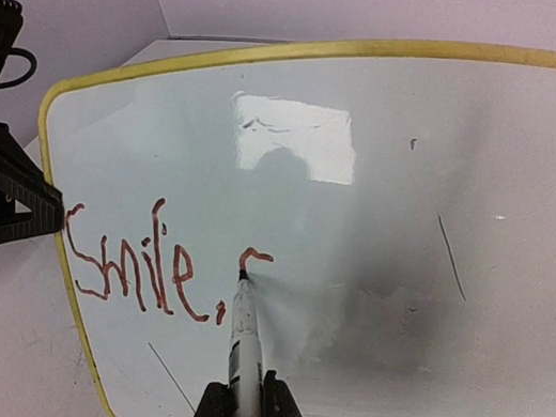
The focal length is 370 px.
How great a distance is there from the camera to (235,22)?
0.631 meters

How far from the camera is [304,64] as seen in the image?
0.113 meters

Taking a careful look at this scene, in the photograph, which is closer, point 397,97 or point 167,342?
point 397,97

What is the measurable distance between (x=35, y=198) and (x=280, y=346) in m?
0.133

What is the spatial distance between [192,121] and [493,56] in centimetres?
10.5

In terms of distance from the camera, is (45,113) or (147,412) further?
(147,412)

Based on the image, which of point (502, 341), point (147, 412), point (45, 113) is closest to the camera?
point (502, 341)

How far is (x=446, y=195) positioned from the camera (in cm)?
11.3

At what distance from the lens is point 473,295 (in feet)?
0.390

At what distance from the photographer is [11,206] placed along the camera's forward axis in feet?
0.574

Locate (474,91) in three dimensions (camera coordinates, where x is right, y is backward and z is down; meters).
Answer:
(0.062, -0.101, -0.037)

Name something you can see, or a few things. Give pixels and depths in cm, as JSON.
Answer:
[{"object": "marker", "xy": [245, 329], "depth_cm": 11.6}, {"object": "small hooked stroke", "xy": [257, 255], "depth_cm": 13.7}]

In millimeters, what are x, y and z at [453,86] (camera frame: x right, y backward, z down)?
(56, -103, -38)

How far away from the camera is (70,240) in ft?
0.530

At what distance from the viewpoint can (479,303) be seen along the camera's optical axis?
0.119 m

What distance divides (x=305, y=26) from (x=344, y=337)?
1.843ft

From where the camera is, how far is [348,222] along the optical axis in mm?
125
